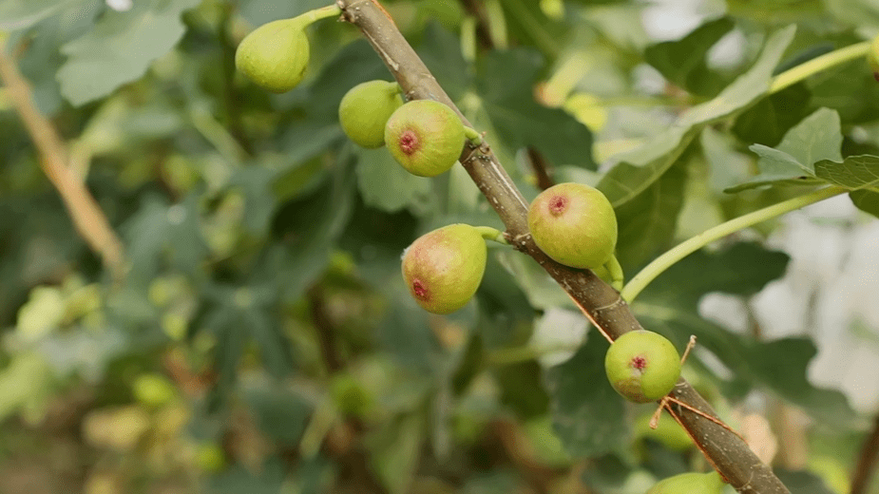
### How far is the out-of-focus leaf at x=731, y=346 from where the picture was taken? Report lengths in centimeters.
52.5 centimeters.

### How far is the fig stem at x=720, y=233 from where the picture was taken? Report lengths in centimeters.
37.3 centimeters.

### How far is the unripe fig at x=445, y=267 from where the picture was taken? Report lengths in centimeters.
33.9 centimeters.

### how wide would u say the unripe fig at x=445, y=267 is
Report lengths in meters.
0.031 meters.

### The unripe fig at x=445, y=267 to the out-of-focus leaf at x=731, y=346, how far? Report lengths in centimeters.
24.2 centimeters.

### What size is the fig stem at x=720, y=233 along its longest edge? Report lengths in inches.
3.5 inches.

